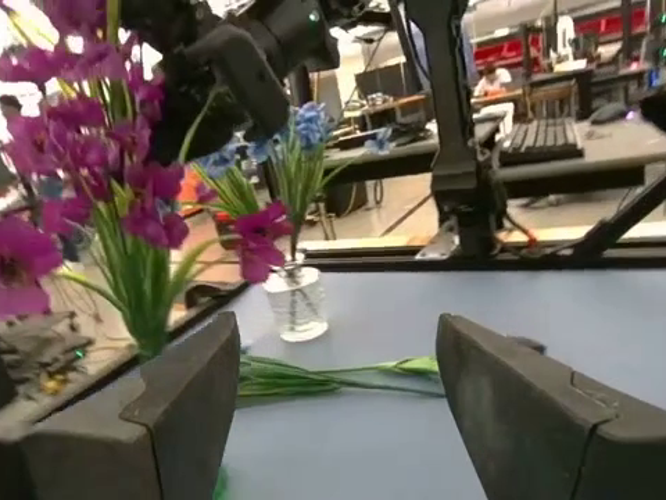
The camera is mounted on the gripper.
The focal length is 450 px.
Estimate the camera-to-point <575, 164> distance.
about 89.5 cm
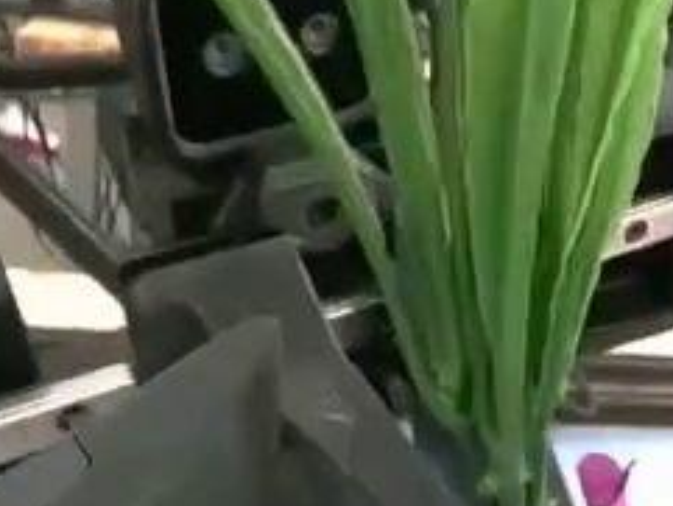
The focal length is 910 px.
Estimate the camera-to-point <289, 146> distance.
about 17.4 cm
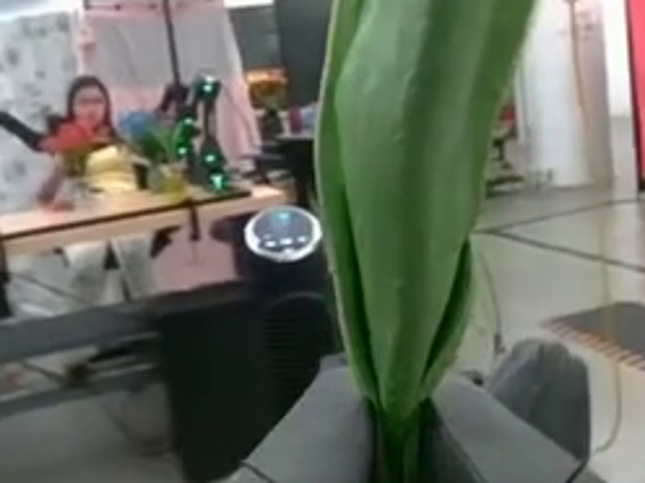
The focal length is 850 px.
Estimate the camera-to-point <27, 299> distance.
about 314.0 cm
